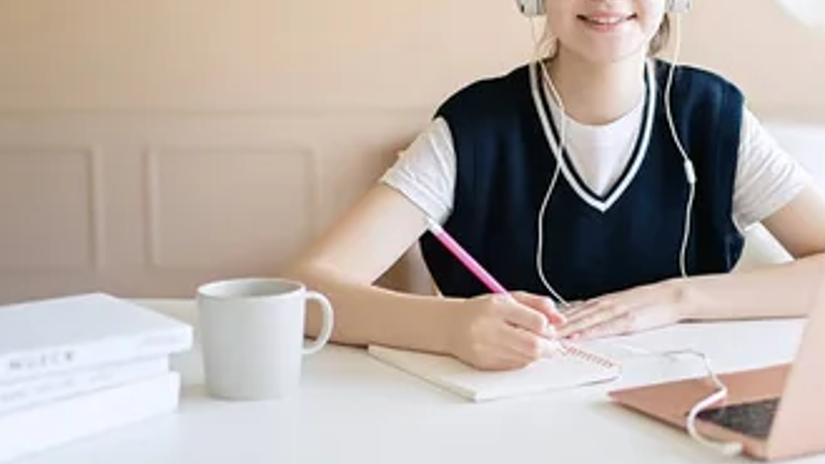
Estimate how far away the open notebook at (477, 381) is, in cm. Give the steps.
Edge pixels: (386, 363), (619, 368)
Actual size ≈ 20.5 cm
Size in the image = √((619 − 386)² + (368 − 363)²) = 233 px
Focal length ≈ 1370 px
Distance = focal length × actual size / size in the image = 1370 × 20.5 / 233 = 120.5 cm
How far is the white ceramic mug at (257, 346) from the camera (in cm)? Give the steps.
Edge pixels: (198, 331), (332, 331)
Actual size ≈ 11.1 cm
Size in the image = 332 − 198 = 134 px
Distance = focal length × actual size / size in the image = 1370 × 11.1 / 134 = 113.5 cm
